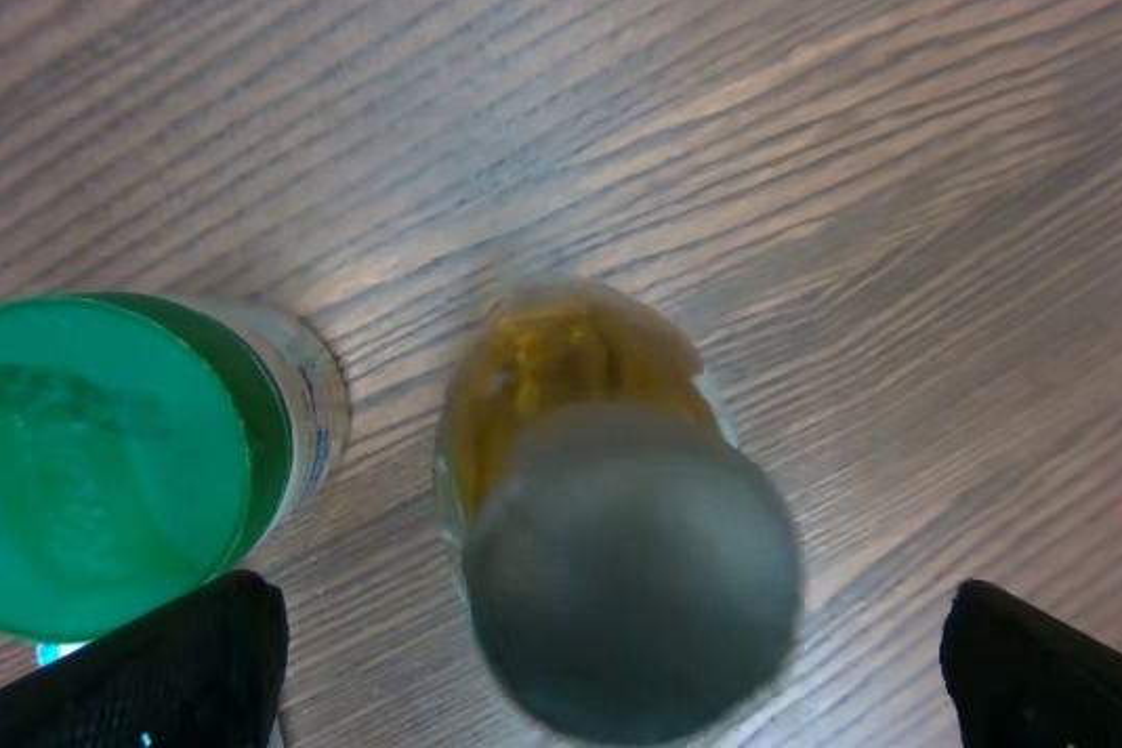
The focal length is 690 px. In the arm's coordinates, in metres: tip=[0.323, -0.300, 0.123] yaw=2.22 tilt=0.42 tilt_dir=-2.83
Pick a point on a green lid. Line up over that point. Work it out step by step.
Green lid: at (110, 433)
Going straight down, the gripper lands at: (543, 452)
Error right in the picture ≈ -0.085 m
Error up in the picture ≈ 0.020 m
Picture right, in the arm's axes = (cos(yaw), sin(yaw)) = (cos(2.22), sin(2.22)) = (-0.605, 0.797)
Picture up, in the arm's axes = (-sin(yaw), cos(yaw)) = (-0.797, -0.605)
Move = error right × picture right + error up × picture up = -0.085 × (-0.605, 0.797) + 0.020 × (-0.797, -0.605) = (0.035, -0.080) m
Goal = tip + move = (0.323, -0.300) + (0.035, -0.080) = (0.358, -0.380) m
Length of the move = √(0.035² + (-0.080)²) = 0.087 m
Lined up already (within 0.02 m)? 0.087 ≥ 0.02, so no
